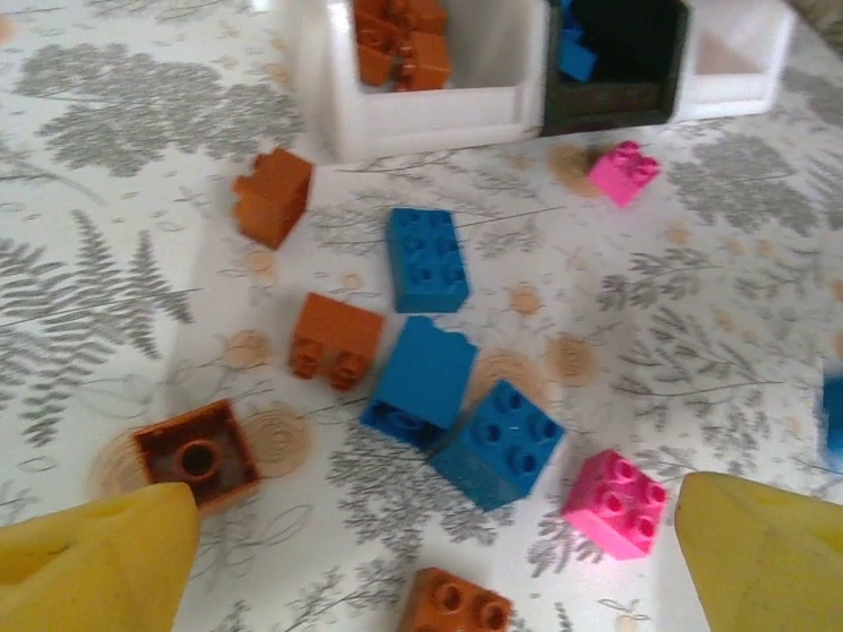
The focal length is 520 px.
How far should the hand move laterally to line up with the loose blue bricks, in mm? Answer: Left 4 mm.
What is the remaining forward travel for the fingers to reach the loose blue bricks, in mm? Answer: 155 mm.
